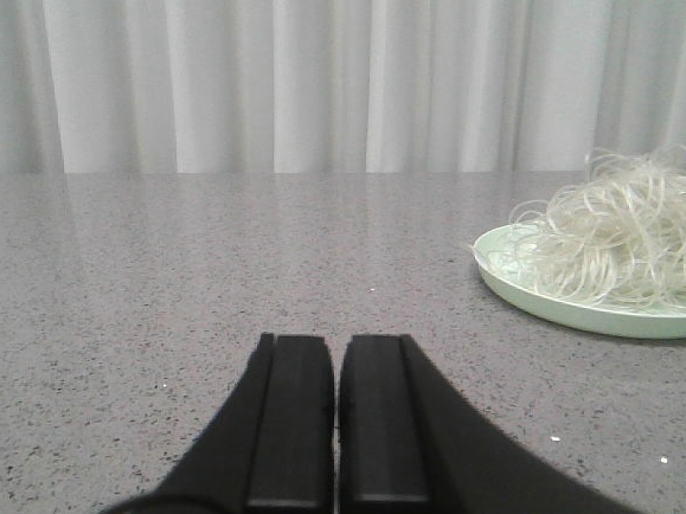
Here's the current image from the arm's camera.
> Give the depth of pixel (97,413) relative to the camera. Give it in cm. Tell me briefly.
Pixel (97,413) appears at a camera distance of 28.2 centimeters.
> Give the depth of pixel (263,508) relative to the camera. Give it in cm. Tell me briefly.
Pixel (263,508) appears at a camera distance of 7.2 centimeters.
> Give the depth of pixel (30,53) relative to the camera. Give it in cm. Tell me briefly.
Pixel (30,53) appears at a camera distance of 75.0 centimeters.
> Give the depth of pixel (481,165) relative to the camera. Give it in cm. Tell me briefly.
Pixel (481,165) appears at a camera distance of 79.2 centimeters.
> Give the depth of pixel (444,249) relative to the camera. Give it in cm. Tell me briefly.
Pixel (444,249) appears at a camera distance of 49.8 centimeters.
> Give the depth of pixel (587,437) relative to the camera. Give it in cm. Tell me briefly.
Pixel (587,437) appears at a camera distance of 26.6 centimeters.
